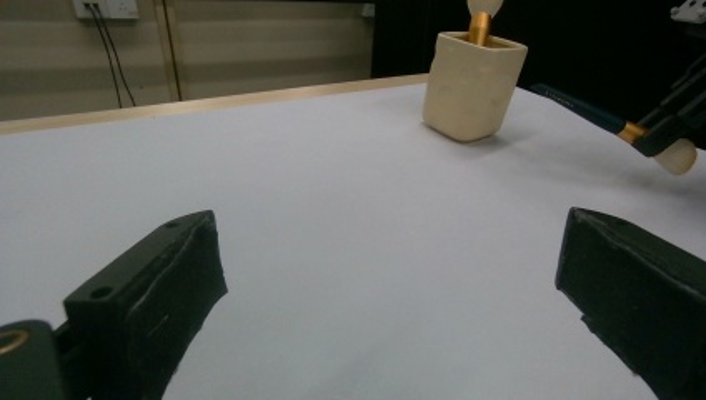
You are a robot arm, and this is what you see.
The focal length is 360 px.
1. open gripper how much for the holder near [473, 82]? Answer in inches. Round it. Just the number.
4
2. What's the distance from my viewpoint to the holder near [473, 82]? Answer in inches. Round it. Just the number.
15
